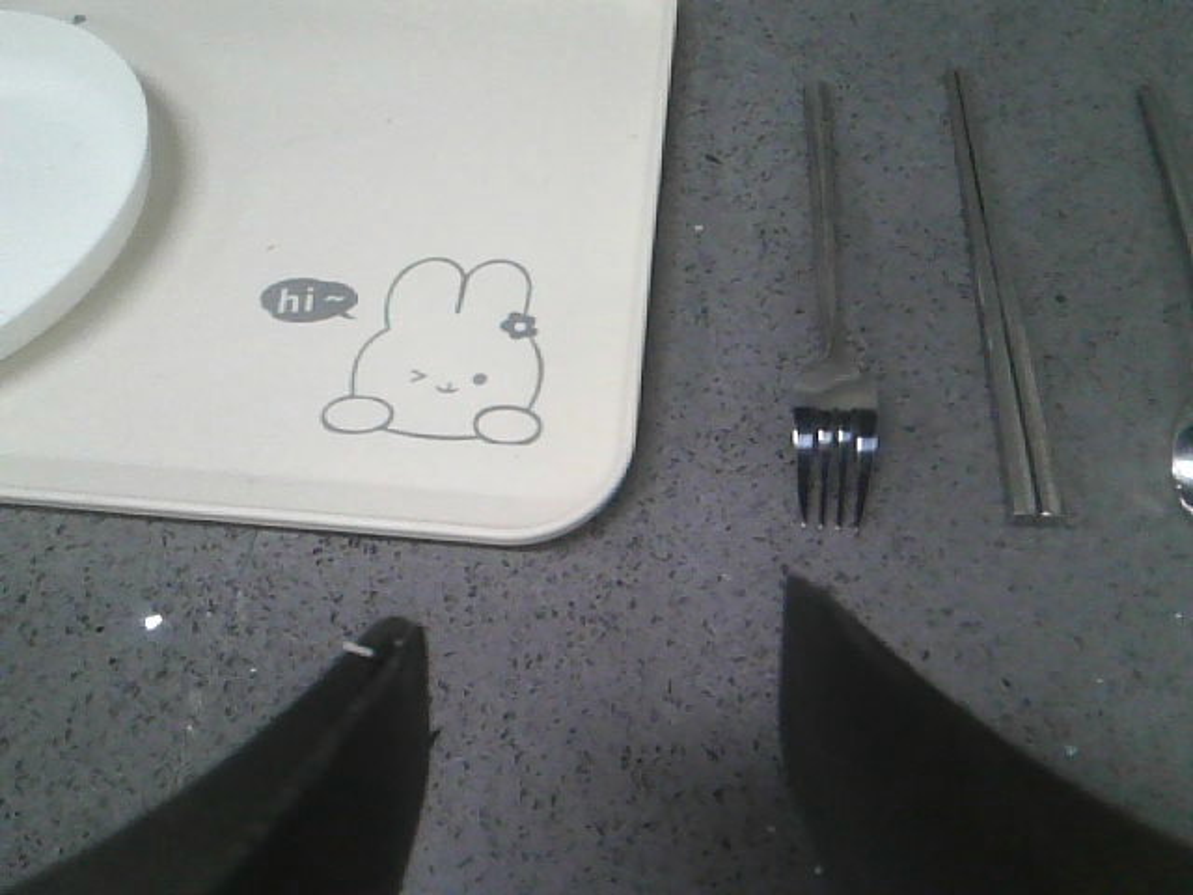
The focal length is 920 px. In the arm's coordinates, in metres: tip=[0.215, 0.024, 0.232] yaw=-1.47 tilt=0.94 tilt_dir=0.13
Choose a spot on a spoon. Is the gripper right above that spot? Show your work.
Spoon: at (1162, 129)
Where the gripper would land: (633, 844)
Error right in the image ~ 0.197 m
Error up in the image ~ 0.231 m
Image right, in the arm's axes = (cos(yaw), sin(yaw)) = (cos(-1.47), sin(-1.47)) = (0.101, -0.995)
Image up, in the arm's axes = (-sin(yaw), cos(yaw)) = (0.995, 0.101)
Move = error right * image right + error up * image up = 0.197 * (0.101, -0.995) + 0.231 * (0.995, 0.101) = (0.250, -0.173) m
Target = tip + move = (0.215, 0.024) + (0.250, -0.173) = (0.465, -0.149) m
Length of the move = sqrt(0.250**2 + (-0.173)**2) = 0.304 m
Lined up (within 0.02 m)? 0.304 >= 0.02, so no
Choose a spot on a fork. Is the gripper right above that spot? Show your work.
Fork: at (834, 433)
Where the gripper would land: (633, 844)
Error right in the image ~ 0.063 m
Error up in the image ~ 0.108 m
Image right, in the arm's axes = (cos(yaw), sin(yaw)) = (cos(-1.47), sin(-1.47)) = (0.101, -0.995)
Image up, in the arm's axes = (-sin(yaw), cos(yaw)) = (0.995, 0.101)
Move = error right * image right + error up * image up = 0.063 * (0.101, -0.995) + 0.108 * (0.995, 0.101) = (0.114, -0.052) m
Target = tip + move = (0.215, 0.024) + (0.114, -0.052) = (0.329, -0.028) m
Length of the move = sqrt(0.114**2 + (-0.052)**2) = 0.125 m
Lined up (within 0.02 m)? 0.125 >= 0.02, so no
